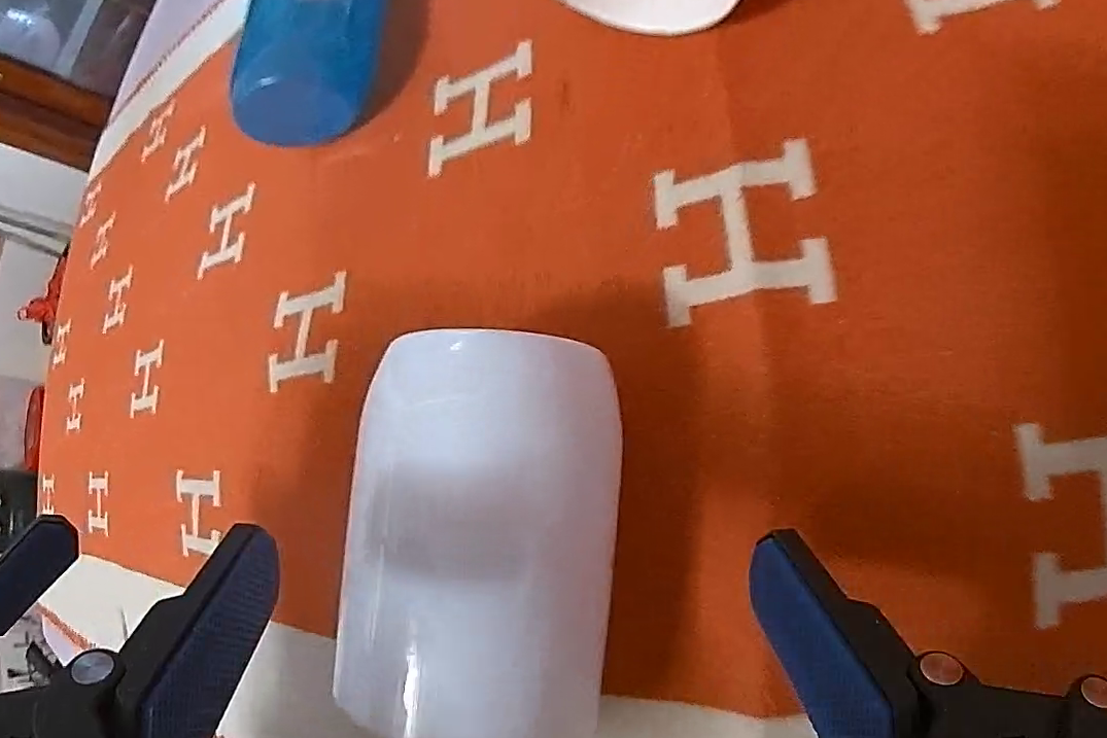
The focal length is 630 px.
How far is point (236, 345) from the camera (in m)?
0.290
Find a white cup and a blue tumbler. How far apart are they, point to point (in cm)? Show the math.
White cup: at (487, 469), depth ≈ 12.8 cm
Blue tumbler: at (305, 65), depth ≈ 22.7 cm
Difference across the image ≈ 16.5 cm
Depth difference = 22.7 - 12.8 = 9.9 cm
Distance = √(difference across the image² + depth difference²) = √(16.5² + 9.9²) = 19.2 cm
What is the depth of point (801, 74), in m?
0.151
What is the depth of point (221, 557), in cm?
10.0
